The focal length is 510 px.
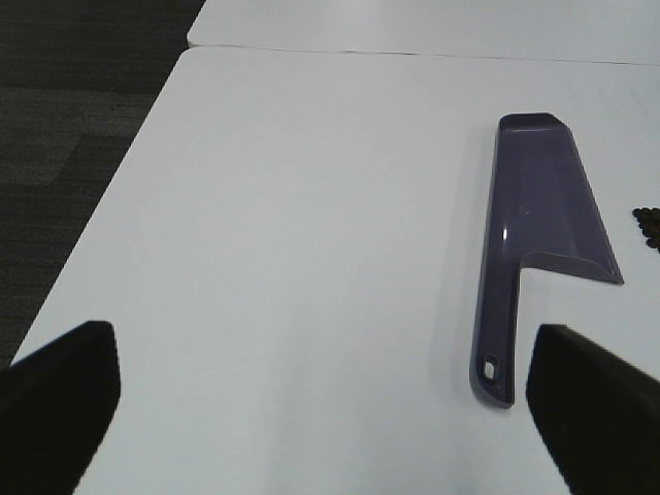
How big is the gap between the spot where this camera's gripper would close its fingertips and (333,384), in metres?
0.265

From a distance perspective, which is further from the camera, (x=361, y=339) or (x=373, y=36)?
(x=373, y=36)

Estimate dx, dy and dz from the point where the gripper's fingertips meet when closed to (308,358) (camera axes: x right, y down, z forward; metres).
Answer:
(-0.015, 0.069, 0.265)

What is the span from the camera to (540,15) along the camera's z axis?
717 mm

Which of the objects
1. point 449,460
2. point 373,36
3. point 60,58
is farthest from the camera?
point 60,58

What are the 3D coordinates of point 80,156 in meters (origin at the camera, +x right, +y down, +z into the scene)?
(-0.769, -0.214, 1.596)

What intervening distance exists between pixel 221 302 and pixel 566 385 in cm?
34.2

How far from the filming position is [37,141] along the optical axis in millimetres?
1645

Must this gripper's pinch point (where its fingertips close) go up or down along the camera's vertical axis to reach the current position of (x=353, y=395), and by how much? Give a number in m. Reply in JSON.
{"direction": "down", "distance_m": 0.091}

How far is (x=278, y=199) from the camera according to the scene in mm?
494

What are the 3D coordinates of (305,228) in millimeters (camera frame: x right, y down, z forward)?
(-21, 3, 471)

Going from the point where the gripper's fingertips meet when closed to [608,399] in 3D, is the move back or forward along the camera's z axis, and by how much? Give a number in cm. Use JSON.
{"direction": "back", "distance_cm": 2.8}

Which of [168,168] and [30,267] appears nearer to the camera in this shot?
[168,168]

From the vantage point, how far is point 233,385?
0.372 m

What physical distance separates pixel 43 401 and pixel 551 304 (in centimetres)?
40.3

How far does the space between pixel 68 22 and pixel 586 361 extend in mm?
2478

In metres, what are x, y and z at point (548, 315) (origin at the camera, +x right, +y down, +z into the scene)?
(0.177, 0.072, 0.412)

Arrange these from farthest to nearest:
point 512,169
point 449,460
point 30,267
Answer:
point 30,267, point 512,169, point 449,460

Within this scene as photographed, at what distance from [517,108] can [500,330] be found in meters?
0.303

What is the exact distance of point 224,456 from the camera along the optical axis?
13.39 inches

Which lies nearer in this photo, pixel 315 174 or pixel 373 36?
pixel 315 174

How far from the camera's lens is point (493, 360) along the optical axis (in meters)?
0.372

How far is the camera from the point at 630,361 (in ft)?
1.263

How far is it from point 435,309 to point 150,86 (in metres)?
1.688

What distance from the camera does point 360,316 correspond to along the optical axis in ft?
1.344

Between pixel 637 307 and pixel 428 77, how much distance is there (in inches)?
13.70

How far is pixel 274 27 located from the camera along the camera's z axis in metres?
0.704
